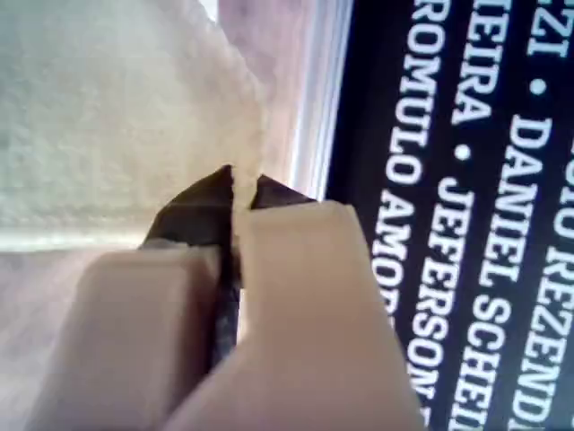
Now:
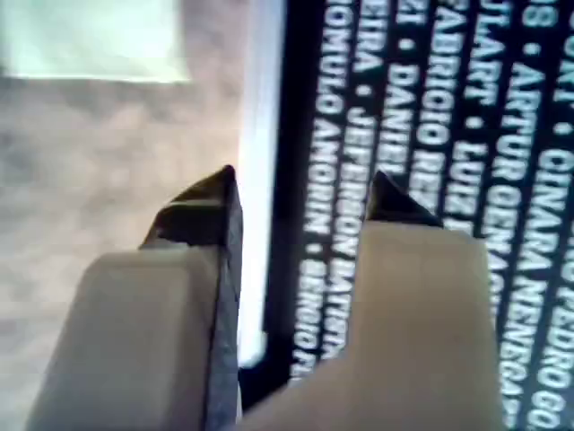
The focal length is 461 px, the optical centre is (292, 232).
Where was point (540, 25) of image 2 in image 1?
out of view
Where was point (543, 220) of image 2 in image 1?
out of view
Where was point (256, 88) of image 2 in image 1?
[302, 143]
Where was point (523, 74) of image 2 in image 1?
out of view
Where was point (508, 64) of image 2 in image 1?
out of view
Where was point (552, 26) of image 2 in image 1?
out of view
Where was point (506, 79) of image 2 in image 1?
out of view
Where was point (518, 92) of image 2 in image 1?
out of view
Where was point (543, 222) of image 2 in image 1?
out of view
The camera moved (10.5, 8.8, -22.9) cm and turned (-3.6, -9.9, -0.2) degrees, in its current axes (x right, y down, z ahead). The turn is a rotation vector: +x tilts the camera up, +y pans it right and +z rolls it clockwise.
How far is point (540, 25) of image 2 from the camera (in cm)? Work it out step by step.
Match in image 1: out of view, so can't triangulate
Depth ≈ 45.9 cm
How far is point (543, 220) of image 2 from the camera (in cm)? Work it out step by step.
Match in image 1: out of view, so can't triangulate
Depth ≈ 48.9 cm
